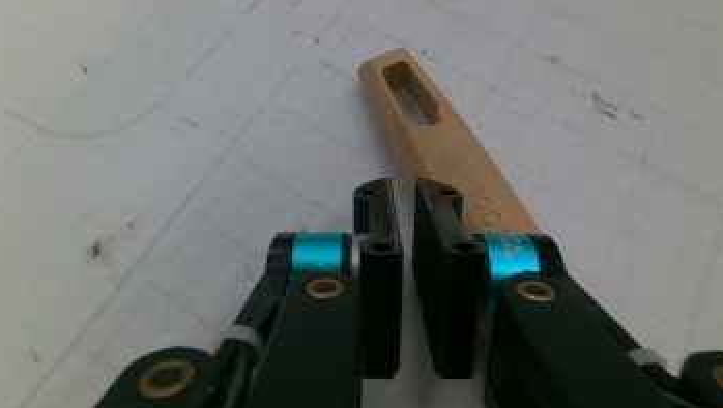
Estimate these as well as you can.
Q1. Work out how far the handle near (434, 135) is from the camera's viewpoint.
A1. 103 millimeters

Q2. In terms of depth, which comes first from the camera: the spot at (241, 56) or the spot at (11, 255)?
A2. The spot at (11, 255)

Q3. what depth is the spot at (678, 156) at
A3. 128 millimeters

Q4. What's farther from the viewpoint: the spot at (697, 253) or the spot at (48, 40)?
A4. The spot at (48, 40)

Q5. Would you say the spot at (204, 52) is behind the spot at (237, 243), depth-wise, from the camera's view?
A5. Yes

